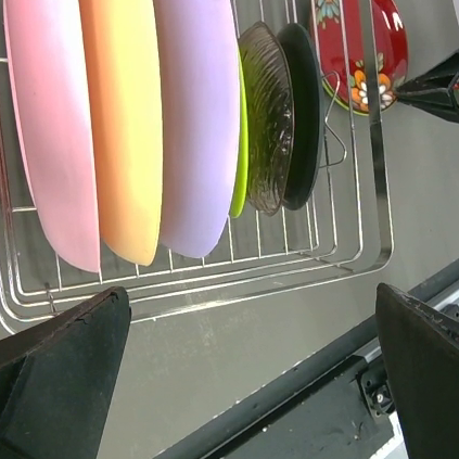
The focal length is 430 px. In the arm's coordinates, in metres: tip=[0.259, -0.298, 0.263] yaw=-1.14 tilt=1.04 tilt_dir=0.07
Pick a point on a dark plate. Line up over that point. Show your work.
Dark plate: pixel (293, 38)
Where the gripper would land: (106, 280)
Offset right in the image ≈ 0.102 m
Offset up in the image ≈ 0.178 m
Image right, in the arm's axes = (cos(yaw), sin(yaw)) = (cos(-1.14), sin(-1.14)) = (0.418, -0.909)
Image up, in the arm's axes = (-sin(yaw), cos(yaw)) = (0.909, 0.418)
Move = offset right · image right + offset up · image up = 0.102 · (0.418, -0.909) + 0.178 · (0.909, 0.418) = (0.204, -0.018) m
Target = tip + move = (0.259, -0.298) + (0.204, -0.018) = (0.463, -0.316) m
Distance to move = √(0.204² + (-0.018)²) = 0.205 m
Lined up to begin with (within 0.02 m)? 0.205 ≥ 0.02, so no
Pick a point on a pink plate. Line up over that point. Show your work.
Pink plate: pixel (40, 9)
Where the gripper would land: (106, 280)
Offset right in the image ≈ -0.068 m
Offset up in the image ≈ 0.106 m
Image right, in the arm's axes = (cos(yaw), sin(yaw)) = (cos(-1.14), sin(-1.14)) = (0.418, -0.909)
Image up, in the arm's axes = (-sin(yaw), cos(yaw)) = (0.909, 0.418)
Move = offset right · image right + offset up · image up = -0.068 · (0.418, -0.909) + 0.106 · (0.909, 0.418) = (0.068, 0.106) m
Target = tip + move = (0.259, -0.298) + (0.068, 0.106) = (0.327, -0.192) m
Distance to move = √(0.068² + 0.106²) = 0.126 m
Lined up to begin with (within 0.02 m)? 0.126 ≥ 0.02, so no
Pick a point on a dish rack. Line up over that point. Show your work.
Dish rack: pixel (327, 242)
Where the gripper would land: (106, 280)
Offset right in the image ≈ 0.242 m
Offset up in the image ≈ 0.040 m
Image right, in the arm's axes = (cos(yaw), sin(yaw)) = (cos(-1.14), sin(-1.14)) = (0.418, -0.909)
Image up, in the arm's axes = (-sin(yaw), cos(yaw)) = (0.909, 0.418)
Move = offset right · image right + offset up · image up = 0.242 · (0.418, -0.909) + 0.040 · (0.909, 0.418) = (0.138, -0.203) m
Target = tip + move = (0.259, -0.298) + (0.138, -0.203) = (0.397, -0.501) m
Distance to move = √(0.138² + (-0.203)²) = 0.245 m
Lined up to begin with (within 0.02 m)? 0.245 ≥ 0.02, so no
